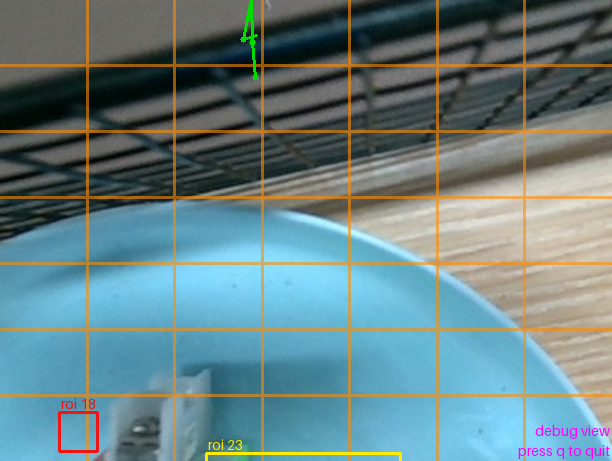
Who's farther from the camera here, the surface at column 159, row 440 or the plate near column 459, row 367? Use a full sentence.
In terms of distance to the camera, between the surface at column 159, row 440 and the plate near column 459, row 367 the larger belongs to the plate near column 459, row 367.
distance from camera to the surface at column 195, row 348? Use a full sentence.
Seen from the camera, the surface at column 195, row 348 lies at a depth of 6.3 in.
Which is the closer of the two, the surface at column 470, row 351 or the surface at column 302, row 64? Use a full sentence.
In this photo, of the surface at column 470, row 351 and the surface at column 302, row 64, the one closer to the camera is the surface at column 302, row 64.
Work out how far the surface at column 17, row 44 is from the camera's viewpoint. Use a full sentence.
The depth at the surface at column 17, row 44 is 12.8 in.
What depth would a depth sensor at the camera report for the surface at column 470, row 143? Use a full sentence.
The camera is separated from the surface at column 470, row 143 by 6.5 in.
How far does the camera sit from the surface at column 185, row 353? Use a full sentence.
In this image, the depth of the surface at column 185, row 353 is roughly 6.3 in.
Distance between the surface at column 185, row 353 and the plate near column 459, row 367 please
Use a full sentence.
The distance of the surface at column 185, row 353 from the plate near column 459, row 367 is about 2.4 in.
